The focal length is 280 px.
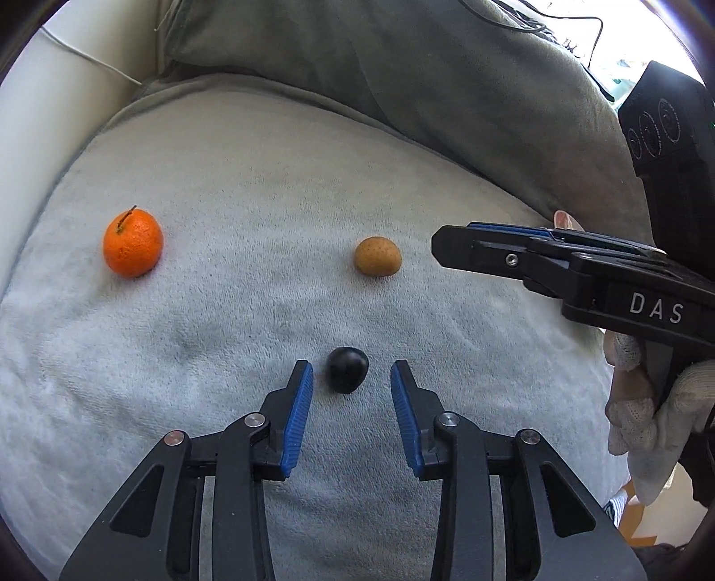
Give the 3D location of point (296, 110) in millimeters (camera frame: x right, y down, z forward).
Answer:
(-53, -177, 213)

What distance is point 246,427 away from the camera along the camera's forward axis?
0.073 metres

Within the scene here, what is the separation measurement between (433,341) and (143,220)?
0.183 meters

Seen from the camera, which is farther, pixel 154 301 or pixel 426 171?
pixel 426 171

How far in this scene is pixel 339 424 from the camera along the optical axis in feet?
0.416

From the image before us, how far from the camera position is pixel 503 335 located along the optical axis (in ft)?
0.626

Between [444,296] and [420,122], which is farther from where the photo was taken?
[420,122]

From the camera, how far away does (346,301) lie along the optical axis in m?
0.157

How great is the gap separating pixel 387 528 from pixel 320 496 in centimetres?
4.4

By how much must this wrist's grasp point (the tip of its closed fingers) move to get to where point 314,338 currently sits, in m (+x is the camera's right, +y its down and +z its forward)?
(-0.019, -0.013, 0.012)

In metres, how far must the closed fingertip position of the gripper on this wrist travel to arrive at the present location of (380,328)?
0.036

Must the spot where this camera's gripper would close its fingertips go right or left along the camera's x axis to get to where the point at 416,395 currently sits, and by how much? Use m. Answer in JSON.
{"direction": "right", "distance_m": 0.022}

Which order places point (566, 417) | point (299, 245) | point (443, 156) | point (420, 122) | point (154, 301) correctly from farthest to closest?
point (443, 156)
point (420, 122)
point (566, 417)
point (299, 245)
point (154, 301)

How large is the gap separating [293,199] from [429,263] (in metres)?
0.105

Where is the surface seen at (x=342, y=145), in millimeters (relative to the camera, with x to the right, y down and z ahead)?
(-9, -131, 212)

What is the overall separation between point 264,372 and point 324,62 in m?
0.261

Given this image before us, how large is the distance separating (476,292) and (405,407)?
0.143 m

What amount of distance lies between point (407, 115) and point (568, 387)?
1.043 ft

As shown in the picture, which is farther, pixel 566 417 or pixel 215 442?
pixel 566 417

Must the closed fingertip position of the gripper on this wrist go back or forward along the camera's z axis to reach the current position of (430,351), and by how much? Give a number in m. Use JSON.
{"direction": "forward", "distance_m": 0.033}

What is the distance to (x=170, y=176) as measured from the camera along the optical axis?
14.7 centimetres

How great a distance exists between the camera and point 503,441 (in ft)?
0.211

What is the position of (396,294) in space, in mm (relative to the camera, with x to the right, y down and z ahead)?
(27, -2, 171)

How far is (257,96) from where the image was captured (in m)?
0.204

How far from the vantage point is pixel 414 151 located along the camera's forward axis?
24.6cm

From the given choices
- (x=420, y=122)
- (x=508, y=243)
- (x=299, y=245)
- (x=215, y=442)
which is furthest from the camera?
(x=420, y=122)

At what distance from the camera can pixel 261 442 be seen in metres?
0.071
